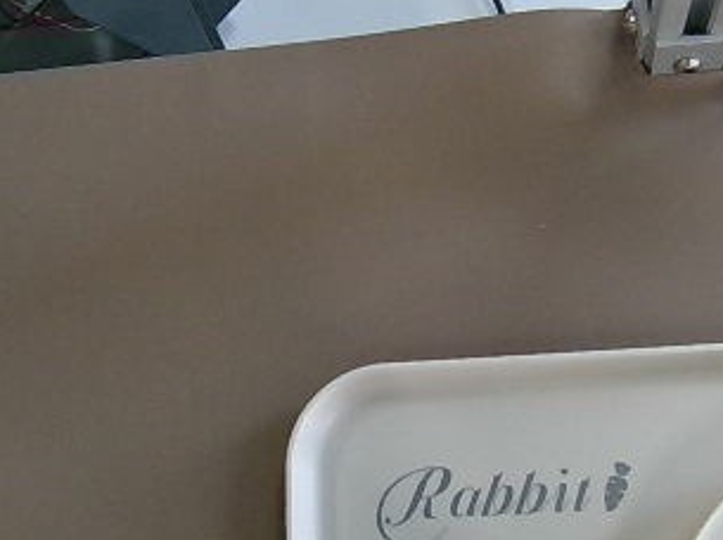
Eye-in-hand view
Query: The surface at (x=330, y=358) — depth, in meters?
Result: 0.399 m
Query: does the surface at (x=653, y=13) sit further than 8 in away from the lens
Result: yes
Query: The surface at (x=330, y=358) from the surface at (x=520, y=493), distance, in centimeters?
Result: 8.4 cm
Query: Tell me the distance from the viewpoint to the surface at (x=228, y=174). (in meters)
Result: 0.427 m
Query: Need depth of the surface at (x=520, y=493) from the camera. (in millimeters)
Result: 371 mm
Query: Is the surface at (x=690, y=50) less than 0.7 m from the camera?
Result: yes
